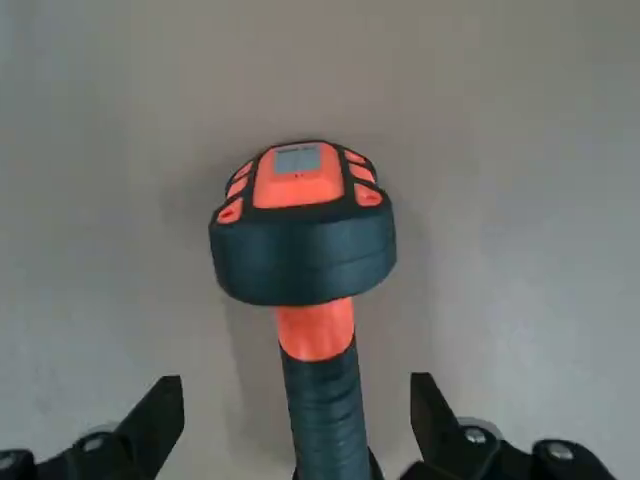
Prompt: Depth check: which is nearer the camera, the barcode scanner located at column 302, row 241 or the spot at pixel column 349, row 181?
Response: the barcode scanner located at column 302, row 241

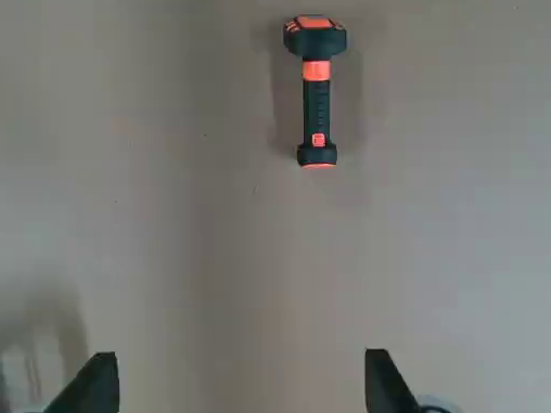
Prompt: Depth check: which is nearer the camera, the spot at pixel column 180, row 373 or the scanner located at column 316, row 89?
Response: the scanner located at column 316, row 89

